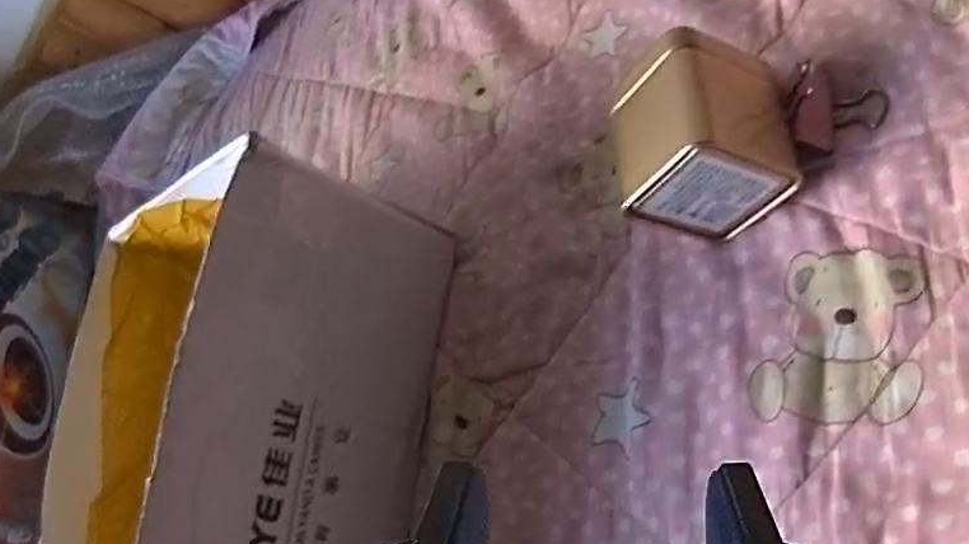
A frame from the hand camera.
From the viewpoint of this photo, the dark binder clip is 10 inches away.
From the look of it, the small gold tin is 9 inches from the camera.
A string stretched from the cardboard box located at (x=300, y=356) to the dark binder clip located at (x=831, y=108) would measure 9 inches.
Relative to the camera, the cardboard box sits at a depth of 12 inches.
